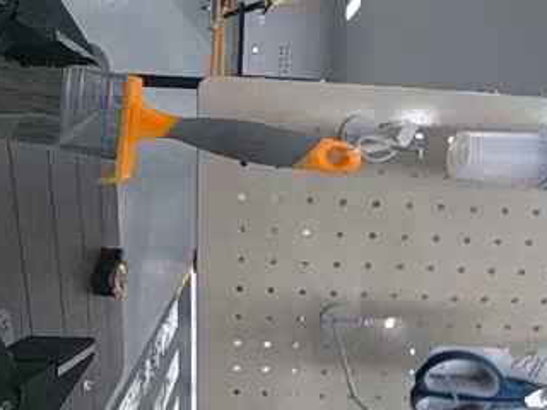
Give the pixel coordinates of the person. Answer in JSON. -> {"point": null}
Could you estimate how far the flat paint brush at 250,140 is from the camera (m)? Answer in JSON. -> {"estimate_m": 0.214}
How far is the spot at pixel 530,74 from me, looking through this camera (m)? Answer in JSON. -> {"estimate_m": 3.061}
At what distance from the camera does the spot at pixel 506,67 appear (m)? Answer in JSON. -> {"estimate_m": 3.069}
